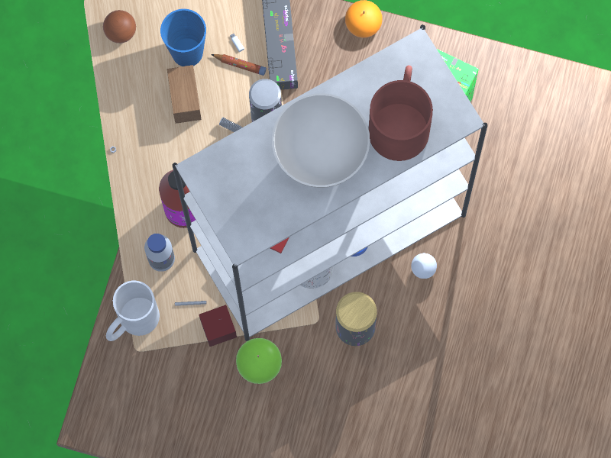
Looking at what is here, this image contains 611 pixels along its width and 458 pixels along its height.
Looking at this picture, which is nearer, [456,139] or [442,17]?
[456,139]

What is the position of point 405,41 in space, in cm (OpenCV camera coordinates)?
(14.8, -27.6, 318.4)

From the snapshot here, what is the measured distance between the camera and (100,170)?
4.452 metres

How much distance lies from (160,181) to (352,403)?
0.483 metres

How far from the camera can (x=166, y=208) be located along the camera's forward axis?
355.2cm

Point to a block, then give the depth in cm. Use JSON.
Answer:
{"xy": [184, 94], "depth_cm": 364.0}

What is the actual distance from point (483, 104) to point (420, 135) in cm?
66.6

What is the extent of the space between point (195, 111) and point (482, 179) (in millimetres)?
497

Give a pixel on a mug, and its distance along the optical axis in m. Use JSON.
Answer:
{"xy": [134, 310], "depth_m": 3.599}

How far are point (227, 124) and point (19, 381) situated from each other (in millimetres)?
945

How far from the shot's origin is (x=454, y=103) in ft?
10.365

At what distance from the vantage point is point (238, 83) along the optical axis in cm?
370.3

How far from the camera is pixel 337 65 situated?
12.180 ft

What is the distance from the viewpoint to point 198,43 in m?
3.605

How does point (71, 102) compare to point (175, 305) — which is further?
point (71, 102)

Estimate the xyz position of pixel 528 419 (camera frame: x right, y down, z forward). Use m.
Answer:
(0.367, 0.313, 3.553)

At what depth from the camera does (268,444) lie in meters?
3.547

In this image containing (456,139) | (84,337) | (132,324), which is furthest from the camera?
(84,337)

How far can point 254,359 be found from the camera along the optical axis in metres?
3.513
